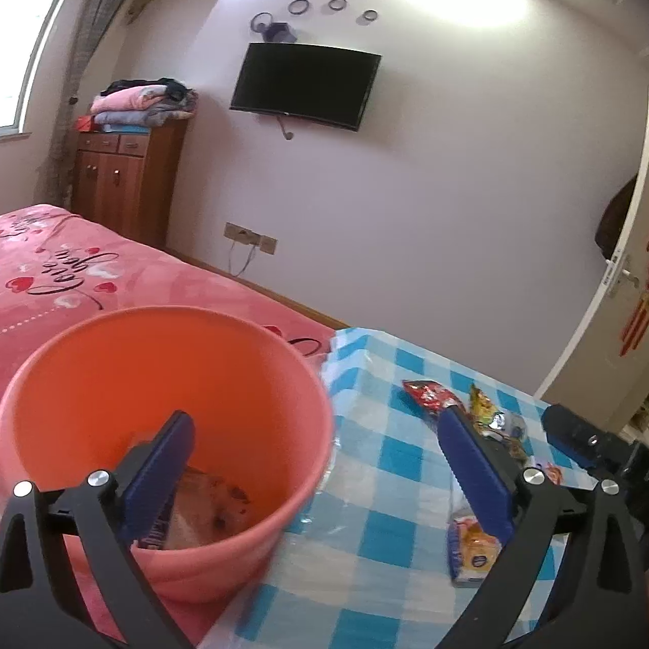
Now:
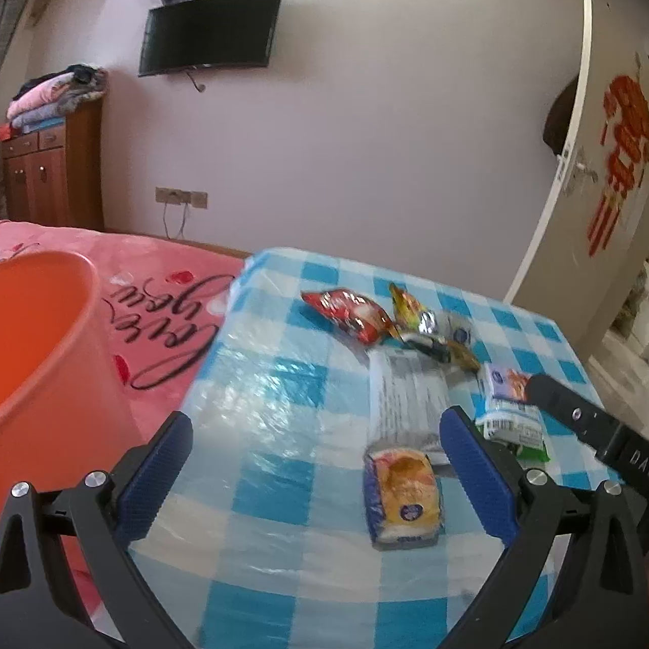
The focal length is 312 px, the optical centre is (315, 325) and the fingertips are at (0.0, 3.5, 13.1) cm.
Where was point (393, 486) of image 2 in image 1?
[468, 542]
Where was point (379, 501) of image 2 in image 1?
[459, 552]
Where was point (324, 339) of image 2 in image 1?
[418, 424]
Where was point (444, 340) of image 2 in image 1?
[509, 437]
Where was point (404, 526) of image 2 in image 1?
[474, 570]
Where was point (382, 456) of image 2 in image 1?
[463, 520]
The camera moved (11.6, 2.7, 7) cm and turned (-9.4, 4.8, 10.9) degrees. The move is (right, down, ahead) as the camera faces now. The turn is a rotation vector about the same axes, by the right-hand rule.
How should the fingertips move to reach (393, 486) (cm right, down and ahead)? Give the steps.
In image 1: (468, 542)
Lens distortion: too large to triangulate
Depth: about 21.7 cm
Right of the camera: about 6.2 cm
Down from the camera: about 12.7 cm
From the fingertips = (right, down, depth) - fingertips = (6.2, 12.7, 21.7) - (0.0, 3.5, 13.1) = (6.2, 9.2, 8.6) cm
Between the fingers? no
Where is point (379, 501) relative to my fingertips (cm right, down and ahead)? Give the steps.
In image 1: (459, 552)
Lens distortion: too large to triangulate
Depth: about 20.8 cm
Right of the camera: about 4.9 cm
Down from the camera: about 13.4 cm
From the fingertips = (right, down, depth) - fingertips = (4.9, 13.4, 20.8) - (0.0, 3.5, 13.1) = (4.9, 9.9, 7.7) cm
Between the fingers? no
